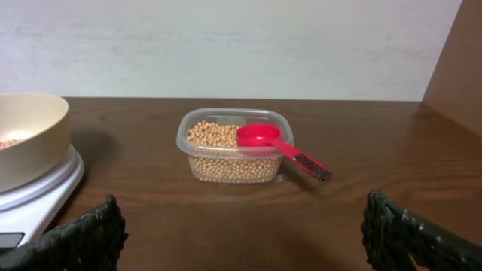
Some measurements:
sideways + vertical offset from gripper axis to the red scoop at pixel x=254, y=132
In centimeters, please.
It's 2.3 cm right and 8.0 cm down in the gripper's frame.
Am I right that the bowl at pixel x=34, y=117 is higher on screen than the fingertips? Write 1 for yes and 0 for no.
1.
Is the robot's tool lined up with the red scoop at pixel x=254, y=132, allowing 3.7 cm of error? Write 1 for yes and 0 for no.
0
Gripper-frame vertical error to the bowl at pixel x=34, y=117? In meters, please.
For the arm to point straight at the bowl at pixel x=34, y=117, its up/down shift in the end effector's frame is 0.053 m down.
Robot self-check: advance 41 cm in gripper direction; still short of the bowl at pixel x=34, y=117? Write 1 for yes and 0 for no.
0
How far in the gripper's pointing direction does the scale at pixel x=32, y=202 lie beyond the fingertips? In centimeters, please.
Something like 14.4 cm.
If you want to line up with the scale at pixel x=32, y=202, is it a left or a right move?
Looks like left.
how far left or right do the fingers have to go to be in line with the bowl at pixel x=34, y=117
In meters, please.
For the bowl at pixel x=34, y=117: 0.298 m left.
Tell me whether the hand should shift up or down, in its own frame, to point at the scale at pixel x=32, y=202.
To aim directly at the scale at pixel x=32, y=202, the end effector must shift, in its own frame, down.
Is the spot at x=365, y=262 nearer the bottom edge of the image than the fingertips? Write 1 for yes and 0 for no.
1.
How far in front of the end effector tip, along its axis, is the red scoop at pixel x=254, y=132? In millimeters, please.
Around 264 mm forward.
